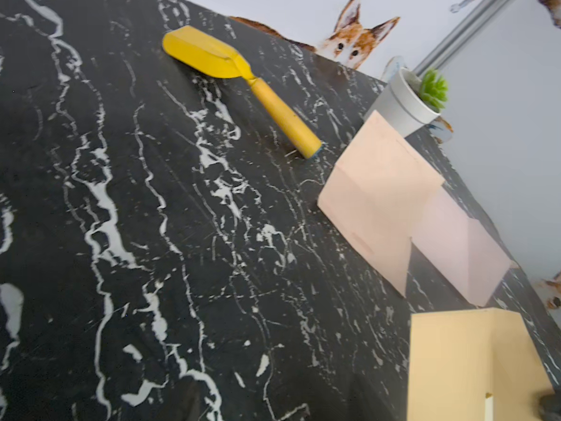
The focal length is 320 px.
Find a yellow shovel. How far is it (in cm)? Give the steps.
Position in the image: (198, 49)
Edge pixels: (173, 30), (321, 142)
Size in pixels = √((321 - 173)² + (142 - 30)²) = 186 px
True size ≈ 19.2 cm
Distance from the camera = focal length × true size / size in pixels = 320 × 19.2 / 186 = 33.0 cm
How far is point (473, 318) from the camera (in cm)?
19.8
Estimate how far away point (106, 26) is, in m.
0.299
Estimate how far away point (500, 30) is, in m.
0.652
